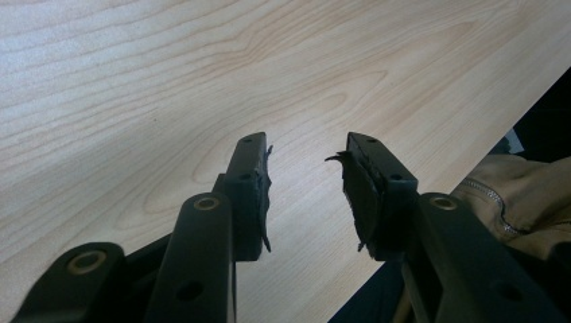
Depth estimate for the spot at <315, 244>, please.
Answer: 0.199 meters
closer one? the spot at <445, 121> / the spot at <251, 241>
Answer: the spot at <251, 241>
Depth estimate for the spot at <362, 168>, please.
Answer: 0.094 meters
What distance is there between the spot at <251, 241> and the spot at <315, 244>?
Answer: 0.124 meters
The spot at <271, 59> is how far from the camera?
Answer: 0.192 meters
